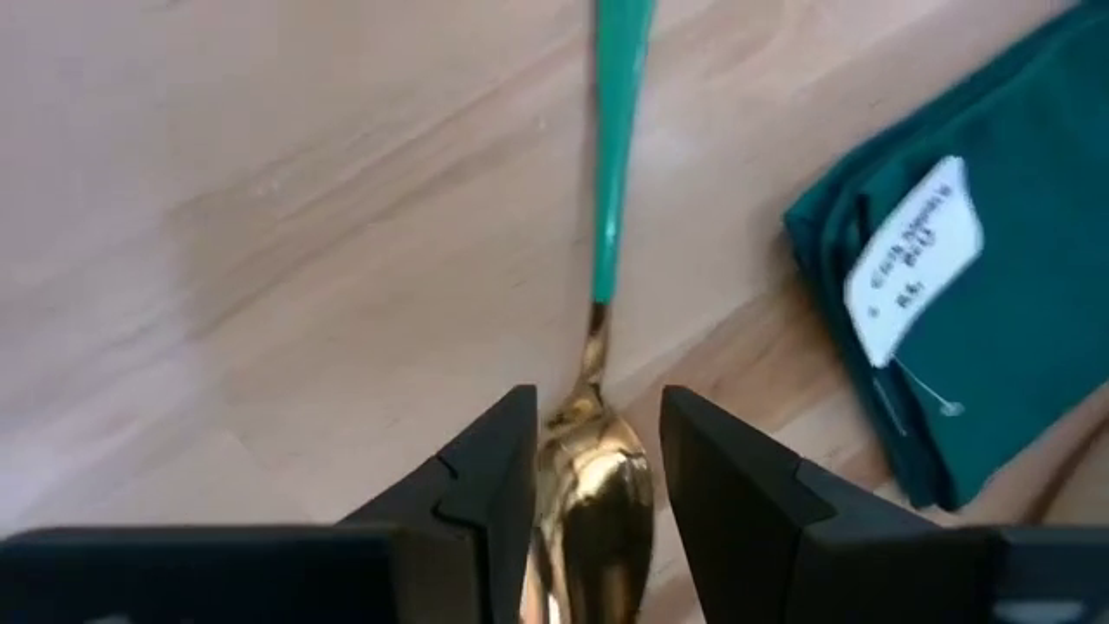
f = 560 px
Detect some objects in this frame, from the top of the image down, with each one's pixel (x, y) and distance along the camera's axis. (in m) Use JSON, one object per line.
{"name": "folded dark green cloth", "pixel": [1007, 347], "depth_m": 0.173}
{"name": "gold spoon with green handle", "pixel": [593, 543], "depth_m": 0.134}

